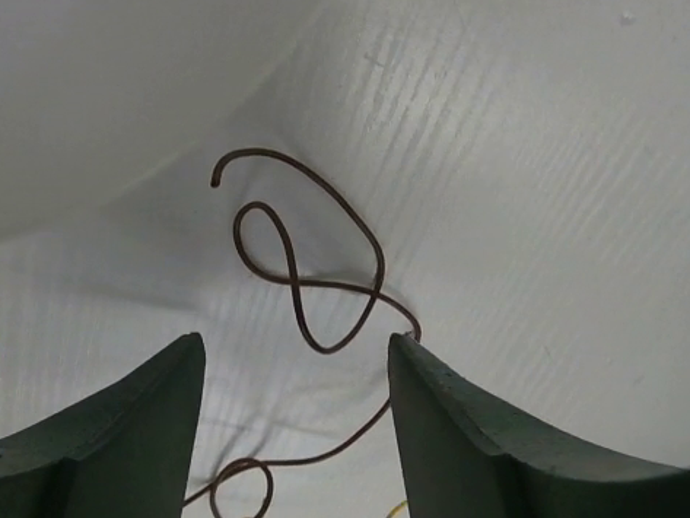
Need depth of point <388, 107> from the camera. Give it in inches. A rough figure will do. 6in
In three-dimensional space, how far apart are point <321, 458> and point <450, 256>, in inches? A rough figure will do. 3in
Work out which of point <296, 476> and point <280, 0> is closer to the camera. point <280, 0>
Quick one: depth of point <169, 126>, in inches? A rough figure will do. 5in
